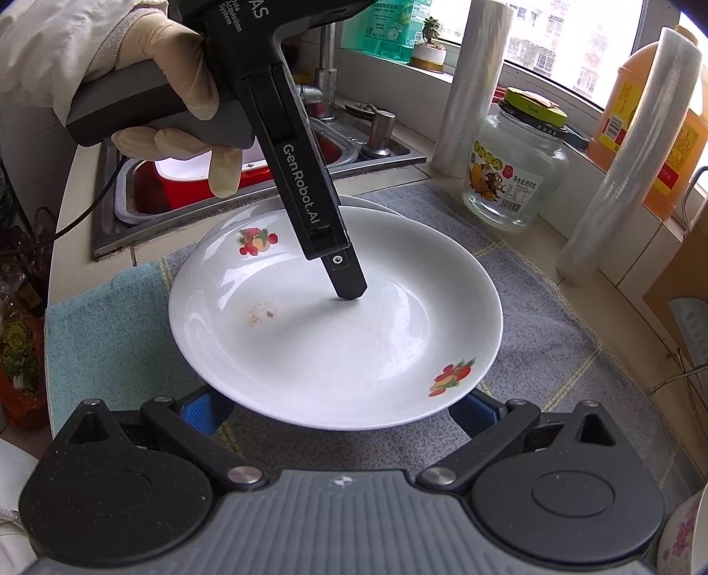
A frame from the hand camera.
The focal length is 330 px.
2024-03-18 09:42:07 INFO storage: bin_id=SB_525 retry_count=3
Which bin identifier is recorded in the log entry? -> SB_525
Depth to the teal towel located at (111, 336), please. (in centimetres) Roughly is fine. -> 20 cm.
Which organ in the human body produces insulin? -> The pancreas.
depth of the surface at (463, 172)
(in centimetres) Roughly is fine. -> 39 cm.
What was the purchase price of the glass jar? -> That cannot be determined from the photograph.
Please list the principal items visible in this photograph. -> Visible items include white plates, a towel, a sink, a glass jar, rolls of plastic film, bottles, a small potted plant and black grippers.
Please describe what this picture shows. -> The picture shows a gripper holding a white plate decorated with fruit over a cloth-covered kitchen counter, while a gloved hand holds a second black device whose tip reaches the plate.
